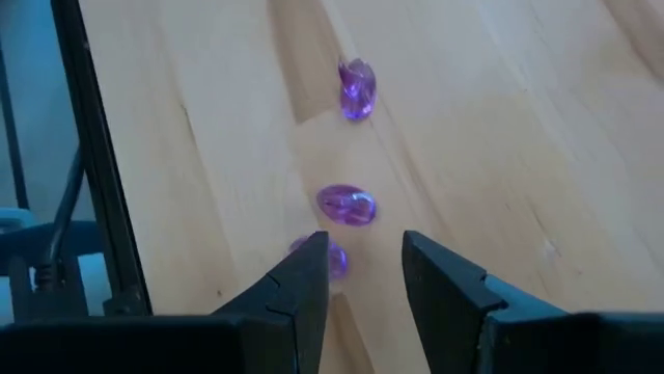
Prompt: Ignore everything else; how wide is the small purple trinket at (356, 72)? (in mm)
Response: 14

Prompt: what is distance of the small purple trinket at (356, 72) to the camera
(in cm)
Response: 13.8

